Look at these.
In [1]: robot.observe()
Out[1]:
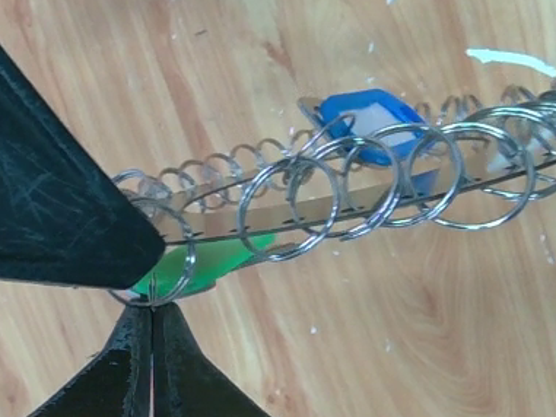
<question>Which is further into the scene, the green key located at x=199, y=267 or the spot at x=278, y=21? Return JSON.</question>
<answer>{"result": "spot at x=278, y=21"}</answer>
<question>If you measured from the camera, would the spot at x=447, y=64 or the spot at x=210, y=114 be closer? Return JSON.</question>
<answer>{"result": "spot at x=447, y=64"}</answer>
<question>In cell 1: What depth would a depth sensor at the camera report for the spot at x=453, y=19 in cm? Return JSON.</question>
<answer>{"result_cm": 27.5}</answer>
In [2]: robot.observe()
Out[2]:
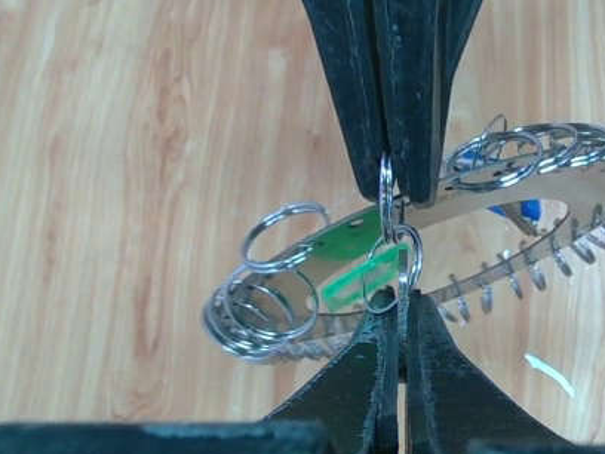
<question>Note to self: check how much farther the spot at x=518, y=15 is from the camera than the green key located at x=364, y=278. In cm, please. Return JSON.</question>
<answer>{"result_cm": 24.7}</answer>
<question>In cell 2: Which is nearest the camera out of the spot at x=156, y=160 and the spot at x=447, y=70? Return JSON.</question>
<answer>{"result": "spot at x=447, y=70"}</answer>
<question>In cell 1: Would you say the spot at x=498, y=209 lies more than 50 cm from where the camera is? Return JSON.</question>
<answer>{"result": false}</answer>
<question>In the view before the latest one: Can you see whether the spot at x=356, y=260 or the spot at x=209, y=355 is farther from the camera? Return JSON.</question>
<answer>{"result": "spot at x=209, y=355"}</answer>
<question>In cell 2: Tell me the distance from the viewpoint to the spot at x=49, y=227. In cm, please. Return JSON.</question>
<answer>{"result_cm": 46.9}</answer>
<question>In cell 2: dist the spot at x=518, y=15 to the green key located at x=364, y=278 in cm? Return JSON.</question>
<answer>{"result_cm": 31.2}</answer>
